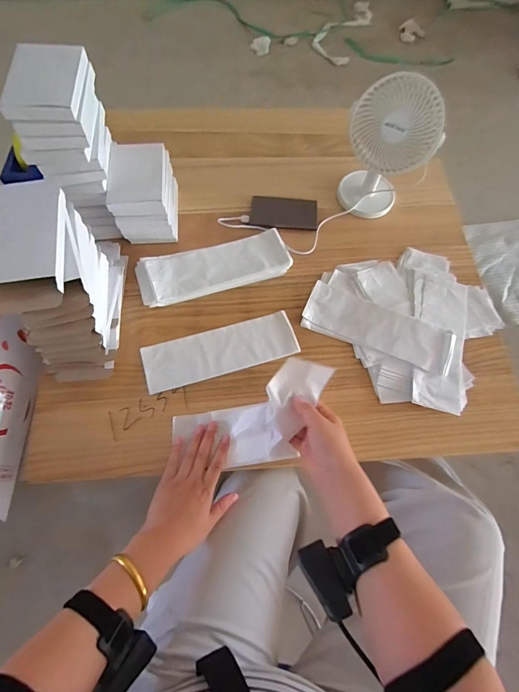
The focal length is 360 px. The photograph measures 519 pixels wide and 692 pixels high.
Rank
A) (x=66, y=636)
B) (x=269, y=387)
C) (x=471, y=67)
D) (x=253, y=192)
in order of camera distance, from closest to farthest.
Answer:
(x=66, y=636) < (x=269, y=387) < (x=253, y=192) < (x=471, y=67)

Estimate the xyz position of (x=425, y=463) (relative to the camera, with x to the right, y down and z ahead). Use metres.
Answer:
(0.275, 0.194, 0.595)

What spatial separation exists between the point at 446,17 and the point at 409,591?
8.413ft

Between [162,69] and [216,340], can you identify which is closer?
[216,340]

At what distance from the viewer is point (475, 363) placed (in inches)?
24.04

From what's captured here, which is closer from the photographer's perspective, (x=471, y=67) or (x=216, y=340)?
(x=216, y=340)

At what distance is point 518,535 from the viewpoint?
3.259 feet

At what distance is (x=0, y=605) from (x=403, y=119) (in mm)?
1404

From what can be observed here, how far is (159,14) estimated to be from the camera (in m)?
1.689

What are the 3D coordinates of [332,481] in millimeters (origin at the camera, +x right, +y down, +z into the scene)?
(86, 159, 421)

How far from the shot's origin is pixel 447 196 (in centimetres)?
72.9

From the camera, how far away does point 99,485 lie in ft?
3.131

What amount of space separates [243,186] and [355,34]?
1.681 m

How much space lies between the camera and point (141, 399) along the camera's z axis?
22.24 inches

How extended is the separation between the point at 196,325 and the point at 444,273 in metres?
0.460

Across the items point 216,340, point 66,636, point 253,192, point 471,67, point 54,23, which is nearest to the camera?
point 66,636

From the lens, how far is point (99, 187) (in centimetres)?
54.3

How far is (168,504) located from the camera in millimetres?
465

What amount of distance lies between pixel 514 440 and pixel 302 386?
13.96 inches

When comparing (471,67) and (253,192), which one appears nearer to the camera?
(253,192)

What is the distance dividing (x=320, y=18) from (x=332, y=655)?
8.009 feet

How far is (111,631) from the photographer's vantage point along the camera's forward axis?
0.349m

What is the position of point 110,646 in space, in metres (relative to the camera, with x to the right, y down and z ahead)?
(-0.144, 0.291, 0.348)
